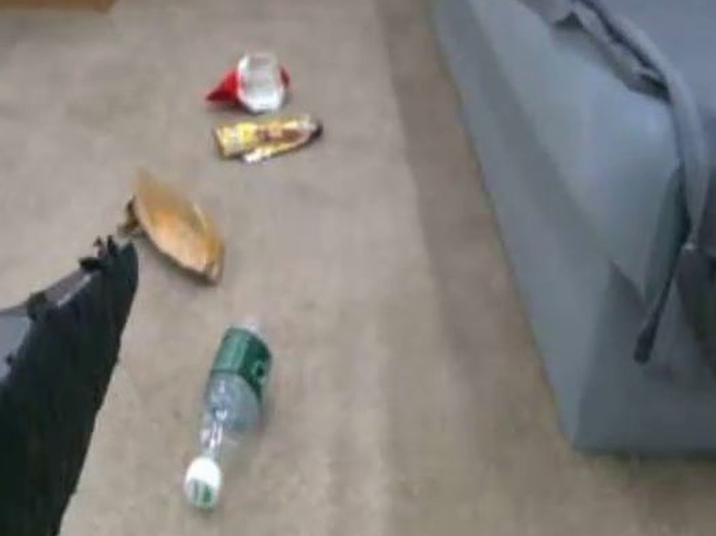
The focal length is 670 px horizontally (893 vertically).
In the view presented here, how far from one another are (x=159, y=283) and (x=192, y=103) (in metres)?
0.47

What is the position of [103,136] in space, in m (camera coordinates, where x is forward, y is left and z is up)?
(1.168, 0.446, 0.174)

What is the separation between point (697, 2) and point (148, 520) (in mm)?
685

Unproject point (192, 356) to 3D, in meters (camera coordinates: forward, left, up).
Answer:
(0.791, 0.196, -0.078)

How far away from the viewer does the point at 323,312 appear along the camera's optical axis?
86.3cm

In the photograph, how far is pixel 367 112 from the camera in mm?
1291

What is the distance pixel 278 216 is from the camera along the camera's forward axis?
3.327 ft

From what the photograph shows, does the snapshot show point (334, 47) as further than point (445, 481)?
Yes

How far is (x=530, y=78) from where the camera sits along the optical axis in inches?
29.72

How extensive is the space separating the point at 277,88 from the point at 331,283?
47.7 centimetres

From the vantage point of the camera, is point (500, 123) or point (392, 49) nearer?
point (500, 123)

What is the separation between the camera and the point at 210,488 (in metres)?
0.62

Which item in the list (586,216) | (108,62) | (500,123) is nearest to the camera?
(586,216)

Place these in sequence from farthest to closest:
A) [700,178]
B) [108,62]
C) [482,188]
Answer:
[108,62], [482,188], [700,178]

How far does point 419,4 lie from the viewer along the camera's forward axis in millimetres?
1787

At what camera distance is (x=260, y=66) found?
125.6cm

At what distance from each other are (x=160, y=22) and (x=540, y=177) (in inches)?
44.17

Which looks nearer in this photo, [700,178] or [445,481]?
[700,178]

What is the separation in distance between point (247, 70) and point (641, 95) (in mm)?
829

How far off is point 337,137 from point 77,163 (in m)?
0.44

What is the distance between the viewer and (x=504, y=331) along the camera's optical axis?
0.86 metres

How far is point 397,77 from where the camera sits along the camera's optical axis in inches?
56.29

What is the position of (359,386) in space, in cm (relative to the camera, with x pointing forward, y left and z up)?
(77.1, -0.2, -10.2)
